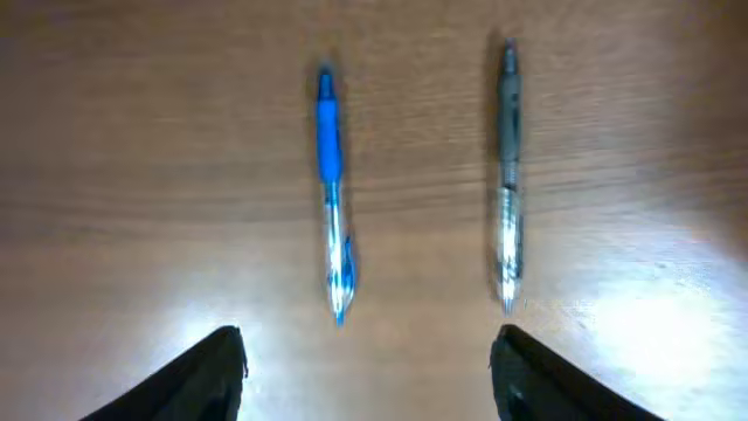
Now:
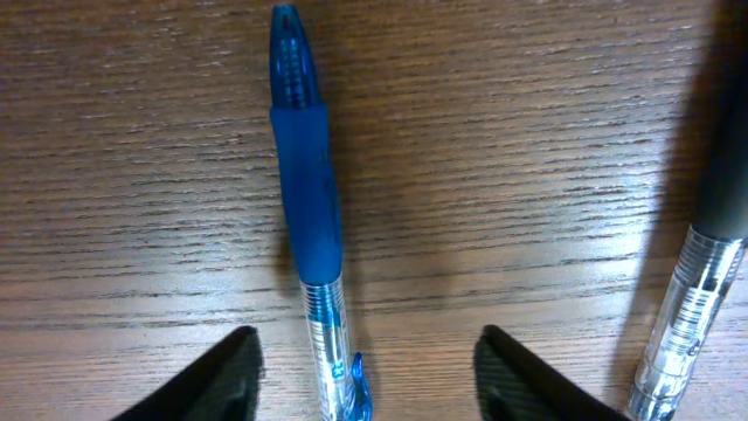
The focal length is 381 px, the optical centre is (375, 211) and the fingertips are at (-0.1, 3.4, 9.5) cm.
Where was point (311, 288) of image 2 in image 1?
[326, 185]
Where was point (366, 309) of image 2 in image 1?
[354, 210]
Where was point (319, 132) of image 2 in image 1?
[334, 111]
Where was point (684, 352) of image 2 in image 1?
[509, 229]
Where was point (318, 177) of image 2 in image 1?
[332, 130]
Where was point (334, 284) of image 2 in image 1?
[337, 184]
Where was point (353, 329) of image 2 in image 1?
[347, 221]
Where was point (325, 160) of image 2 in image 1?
[336, 122]
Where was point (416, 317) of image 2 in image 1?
[380, 216]
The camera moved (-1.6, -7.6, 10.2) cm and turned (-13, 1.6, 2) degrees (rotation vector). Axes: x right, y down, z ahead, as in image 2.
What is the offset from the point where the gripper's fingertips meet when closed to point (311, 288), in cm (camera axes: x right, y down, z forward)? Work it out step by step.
Same point in image 1: (326, 185)
Lens distortion: small
Without the rotation = (326, 185) rotated by (13, -1.6, -2) degrees = (310, 97)
Parallax in y = 97 - 288 = -191 px
Pixels from centre = 97 - 211 = -114 px
Depth = (focal length * move down - pixels from centre * move ahead) / parallax = (381 * (-7.6) - (-114) * 10.2) / (-191) = (-2895.6 - (-1162.8)) / (-191) = -1732.8 / (-191) = 9.1 cm
Right of the camera = (x - centre x) * depth / focal length = (311 - 375) * 9.1 / 381 = -1.5 cm
Down from the camera = (y - centre y) * depth / focal length = (288 - 211) * 9.1 / 381 = 1.8 cm
Offset = (right, down, depth) - fingertips = (-1.5, 1.8, 9.1) - (-0.1, 3.4, 9.5) = (-1.4, -1.6, -0.4) cm
Between the fingers? maybe
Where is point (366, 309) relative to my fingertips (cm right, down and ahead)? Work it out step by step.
Same point in image 1: (354, 210)
Lens distortion: small
Without the rotation = (354, 210) rotated by (13, -1.6, -2) degrees = (341, 123)
Parallax in y = 123 - 309 = -186 px
Pixels from centre = 123 - 211 = -88 px
Depth = (focal length * move down - pixels from centre * move ahead) / parallax = (381 * (-7.6) - (-88) * 10.2) / (-186) = (-2895.6 - (-897.6)) / (-186) = -1998 / (-186) = 10.7 cm
Right of the camera = (x - centre x) * depth / focal length = (366 - 375) * 10.7 / 381 = -0.3 cm
Down from the camera = (y - centre y) * depth / focal length = (309 - 211) * 10.7 / 381 = 2.8 cm
Offset = (right, down, depth) - fingertips = (-0.3, 2.8, 10.7) - (-0.1, 3.4, 9.5) = (-0.2, -0.6, 1.2) cm
Between the fingers? maybe
